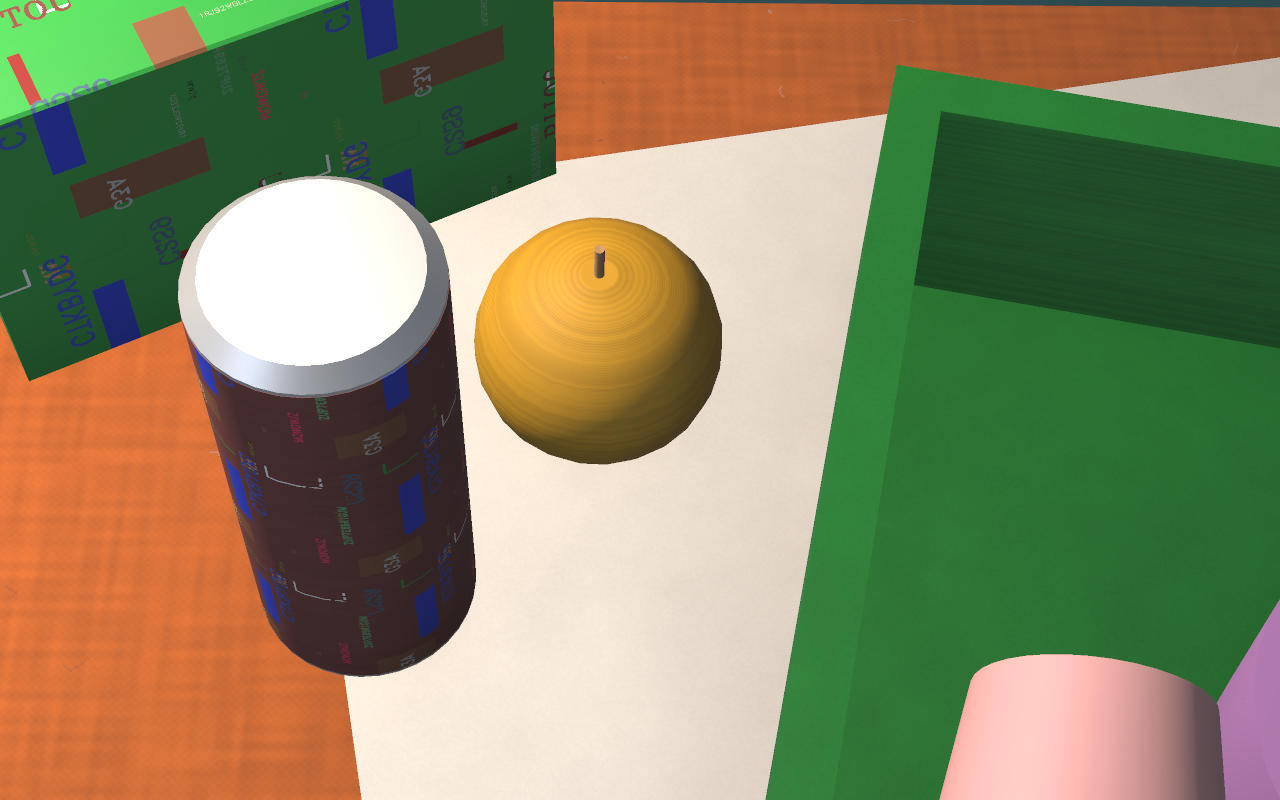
To fit around the can, the fingers should spread 0.052 m.
The can is at a depth of 0.406 m.
